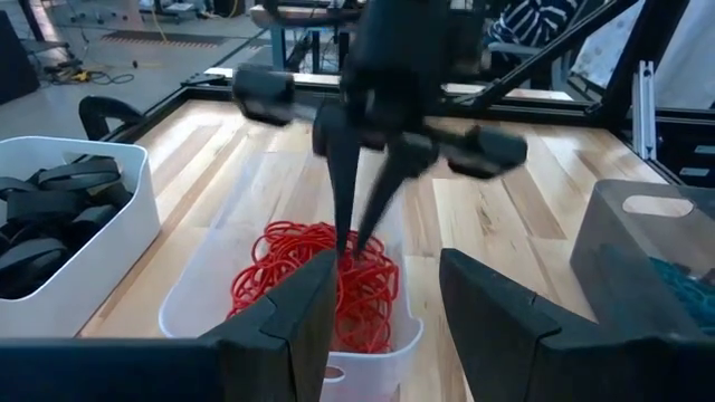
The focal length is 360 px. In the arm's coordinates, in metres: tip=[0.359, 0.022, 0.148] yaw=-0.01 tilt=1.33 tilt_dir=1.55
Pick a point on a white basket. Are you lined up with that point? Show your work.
White basket: pixel (50, 313)
Spot straight below the gripper: below the image
Offset right in the image ≈ -0.208 m
Offset up in the image ≈ 0.072 m
Image right, in the arm's axes = (cos(yaw), sin(yaw)) = (cos(-0.01), sin(-0.01)) = (1.000, -0.010)
Image up, in the arm's axes = (-sin(yaw), cos(yaw)) = (0.010, 1.000)
Move = offset right × image right + offset up × image up = -0.208 × (1.000, -0.010) + 0.072 × (0.010, 1.000) = (-0.207, 0.074) m
Goal = tip + move = (0.359, 0.022) + (-0.207, 0.074) = (0.152, 0.096) m
Distance to move = √((-0.207)² + 0.074²) = 0.220 m
Lined up (within 0.02 m)? 0.220 ≥ 0.02, so no
